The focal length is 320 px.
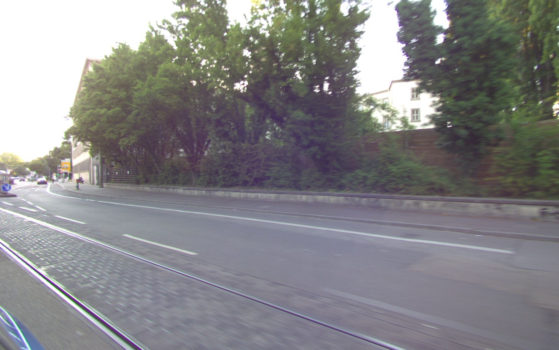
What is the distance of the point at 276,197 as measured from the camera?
51.5ft

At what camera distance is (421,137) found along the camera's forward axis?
1427cm

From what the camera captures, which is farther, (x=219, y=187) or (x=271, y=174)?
(x=219, y=187)

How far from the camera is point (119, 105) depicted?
24.1 m

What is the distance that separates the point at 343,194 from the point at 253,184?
6.05m

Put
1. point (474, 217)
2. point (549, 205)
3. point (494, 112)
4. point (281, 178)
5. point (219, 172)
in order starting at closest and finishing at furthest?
point (549, 205), point (474, 217), point (494, 112), point (281, 178), point (219, 172)

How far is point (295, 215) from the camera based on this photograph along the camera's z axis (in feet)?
39.1

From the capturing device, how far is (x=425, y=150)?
46.4ft

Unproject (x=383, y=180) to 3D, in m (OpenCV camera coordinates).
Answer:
(4.06, 0.19, 12.60)

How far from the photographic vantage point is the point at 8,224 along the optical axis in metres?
10.3

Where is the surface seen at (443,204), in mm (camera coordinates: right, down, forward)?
(5333, 940, 10587)

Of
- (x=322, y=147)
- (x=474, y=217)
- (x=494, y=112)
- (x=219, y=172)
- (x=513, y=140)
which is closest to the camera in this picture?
(x=474, y=217)

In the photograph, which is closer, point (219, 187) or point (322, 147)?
point (322, 147)

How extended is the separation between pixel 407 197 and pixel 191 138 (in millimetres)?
16306

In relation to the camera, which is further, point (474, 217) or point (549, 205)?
point (474, 217)

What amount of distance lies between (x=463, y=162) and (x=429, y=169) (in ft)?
3.79

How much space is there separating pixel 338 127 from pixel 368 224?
492 cm

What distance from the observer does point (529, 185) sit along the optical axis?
9.71 metres

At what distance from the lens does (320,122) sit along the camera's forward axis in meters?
13.5

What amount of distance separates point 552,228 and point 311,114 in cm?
878

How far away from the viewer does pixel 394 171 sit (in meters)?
11.8

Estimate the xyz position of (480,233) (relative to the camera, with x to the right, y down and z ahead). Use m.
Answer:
(4.99, 1.41, 8.12)

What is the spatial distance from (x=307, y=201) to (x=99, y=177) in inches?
1648
